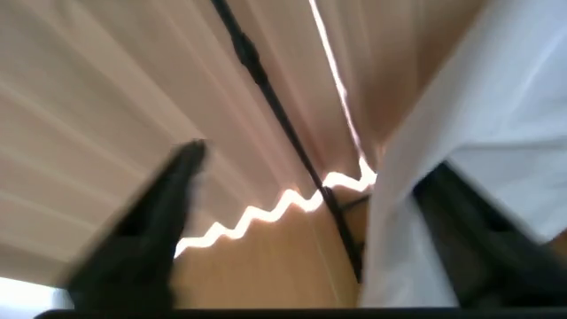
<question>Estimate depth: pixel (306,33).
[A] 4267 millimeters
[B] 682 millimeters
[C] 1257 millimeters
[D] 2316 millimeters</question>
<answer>B</answer>
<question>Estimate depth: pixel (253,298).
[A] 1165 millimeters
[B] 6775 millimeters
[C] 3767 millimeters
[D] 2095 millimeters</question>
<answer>A</answer>
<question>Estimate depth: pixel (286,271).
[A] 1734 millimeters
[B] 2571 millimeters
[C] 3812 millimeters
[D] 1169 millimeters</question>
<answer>D</answer>
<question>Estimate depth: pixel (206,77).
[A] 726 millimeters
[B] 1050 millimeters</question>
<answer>A</answer>
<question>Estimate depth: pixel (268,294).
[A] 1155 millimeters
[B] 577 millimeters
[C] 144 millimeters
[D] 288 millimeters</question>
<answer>A</answer>
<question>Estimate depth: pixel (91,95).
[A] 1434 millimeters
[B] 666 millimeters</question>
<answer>B</answer>
